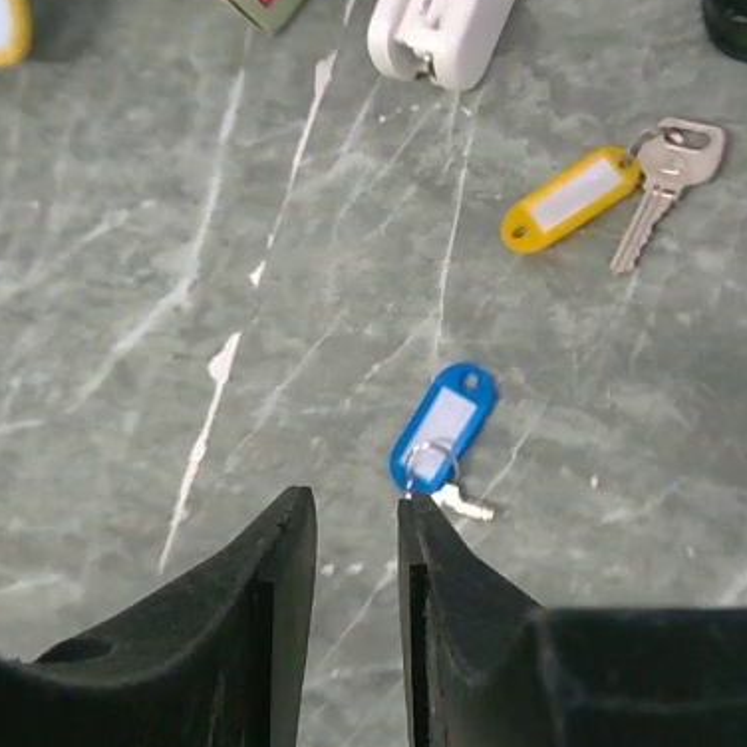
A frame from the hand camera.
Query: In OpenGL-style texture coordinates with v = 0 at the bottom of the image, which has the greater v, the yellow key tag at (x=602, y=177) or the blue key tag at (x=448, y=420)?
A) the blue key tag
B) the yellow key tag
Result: B)
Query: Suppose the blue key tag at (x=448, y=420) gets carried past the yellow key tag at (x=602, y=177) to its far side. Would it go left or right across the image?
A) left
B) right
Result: B)
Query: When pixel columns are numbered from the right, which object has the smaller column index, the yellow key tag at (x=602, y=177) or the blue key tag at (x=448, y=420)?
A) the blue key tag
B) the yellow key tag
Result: B)
